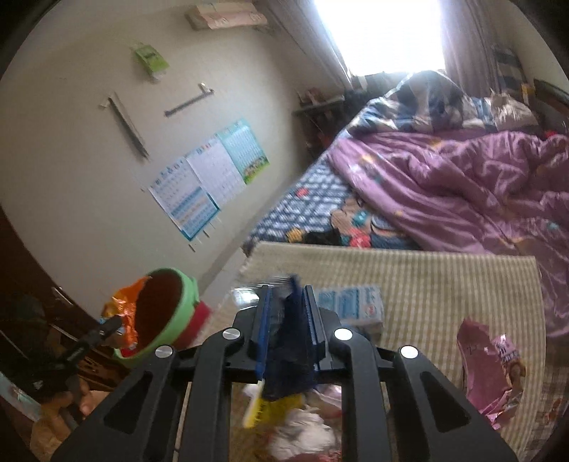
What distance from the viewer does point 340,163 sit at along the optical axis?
128.1 centimetres

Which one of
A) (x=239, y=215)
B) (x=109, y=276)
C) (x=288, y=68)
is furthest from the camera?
(x=288, y=68)

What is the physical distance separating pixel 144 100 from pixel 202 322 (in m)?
1.706

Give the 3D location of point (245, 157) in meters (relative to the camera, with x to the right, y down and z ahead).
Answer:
(-0.374, -0.796, 2.006)

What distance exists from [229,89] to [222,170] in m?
0.852

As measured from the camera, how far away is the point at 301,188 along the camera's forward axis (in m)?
1.288

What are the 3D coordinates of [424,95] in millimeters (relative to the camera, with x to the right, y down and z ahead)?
(1008, -1041, 1069)

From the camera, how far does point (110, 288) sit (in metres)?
1.169

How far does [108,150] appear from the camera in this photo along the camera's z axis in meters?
1.049

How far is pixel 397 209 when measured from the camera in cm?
80.9

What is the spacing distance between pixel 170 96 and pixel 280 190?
154.1 cm

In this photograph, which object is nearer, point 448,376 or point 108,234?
point 448,376

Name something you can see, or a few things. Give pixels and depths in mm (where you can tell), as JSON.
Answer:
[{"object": "dark blue wrapper", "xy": [290, 352]}, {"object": "checked mat", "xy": [445, 284], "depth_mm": 235}, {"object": "pink wrapper", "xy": [487, 370]}]

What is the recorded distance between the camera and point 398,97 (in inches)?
50.62

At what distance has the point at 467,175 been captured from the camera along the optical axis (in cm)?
63.6

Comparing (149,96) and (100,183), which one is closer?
(100,183)

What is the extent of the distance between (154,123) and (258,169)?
1.136 m

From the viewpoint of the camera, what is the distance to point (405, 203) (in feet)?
2.617
